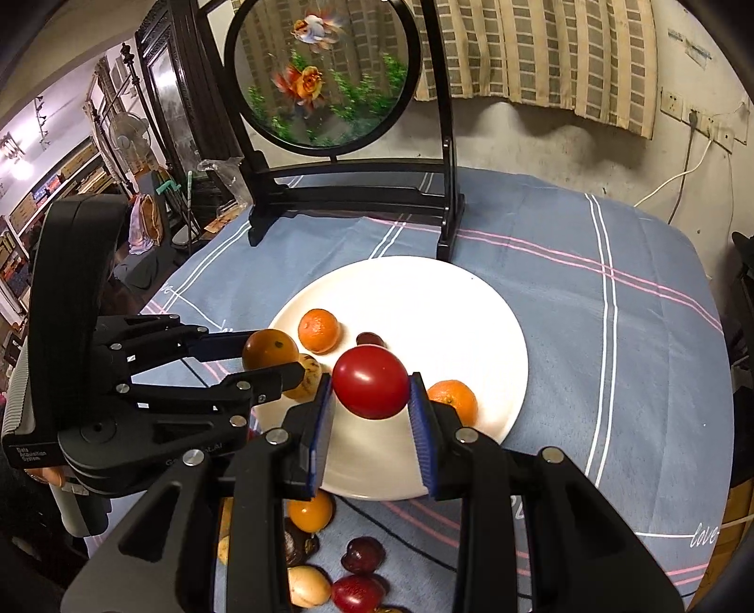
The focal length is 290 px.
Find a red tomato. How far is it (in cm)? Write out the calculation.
Pixel: (370, 379)
Endpoints: (332, 382), (408, 382)
Span in the image = 408 − 332 = 76 px
Real span ≈ 3.0 cm
Distance = focal length × real span ÷ span in the image = 290 × 3.0 ÷ 76 = 11.4 cm
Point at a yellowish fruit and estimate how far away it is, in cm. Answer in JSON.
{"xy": [312, 365], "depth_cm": 25.8}
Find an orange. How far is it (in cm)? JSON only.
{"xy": [451, 392], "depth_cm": 20.4}
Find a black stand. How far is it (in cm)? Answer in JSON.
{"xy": [273, 199], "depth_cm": 49.3}
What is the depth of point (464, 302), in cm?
28.8
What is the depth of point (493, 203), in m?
0.408
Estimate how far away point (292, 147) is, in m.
0.382
